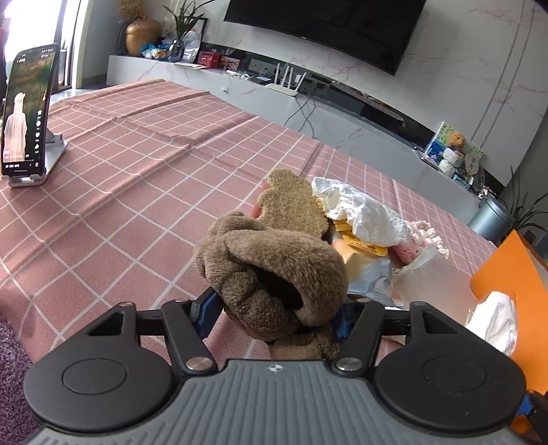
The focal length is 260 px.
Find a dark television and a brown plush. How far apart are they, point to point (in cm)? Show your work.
Dark television: pixel (373, 31), depth ≈ 111.1 cm
Brown plush: pixel (286, 204), depth ≈ 25.5 cm
Offset in the image plane ≈ 128.7 cm
Depth offset = 111.1 − 25.5 = 85.6 cm
Distance = √(offset in the image plane² + depth offset²) = √(128.7² + 85.6²) = 154.6 cm
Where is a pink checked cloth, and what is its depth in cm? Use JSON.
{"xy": [158, 158], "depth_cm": 31.0}
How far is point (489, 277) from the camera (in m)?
0.283
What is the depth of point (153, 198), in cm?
25.4
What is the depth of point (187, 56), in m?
1.573
